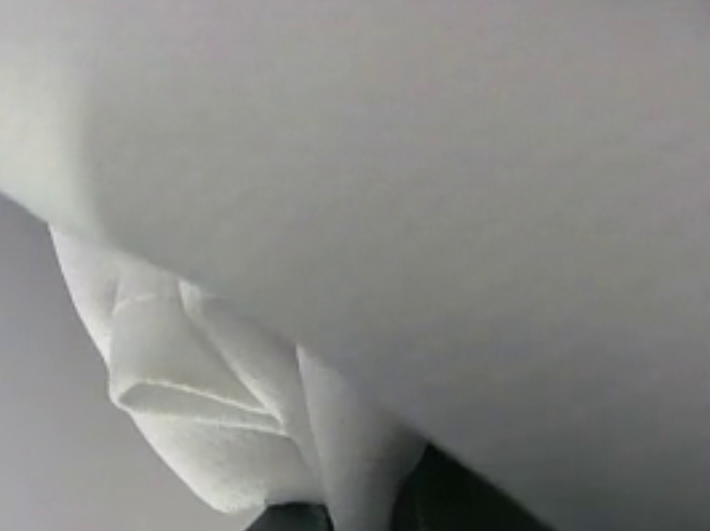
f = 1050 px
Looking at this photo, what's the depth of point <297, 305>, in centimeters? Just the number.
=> 10.8
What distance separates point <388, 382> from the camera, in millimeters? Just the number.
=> 105
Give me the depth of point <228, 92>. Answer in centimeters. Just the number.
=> 10.7
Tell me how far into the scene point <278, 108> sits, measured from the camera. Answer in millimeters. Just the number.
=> 105
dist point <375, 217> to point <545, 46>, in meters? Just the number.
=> 0.023
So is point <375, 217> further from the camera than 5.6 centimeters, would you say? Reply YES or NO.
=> YES.
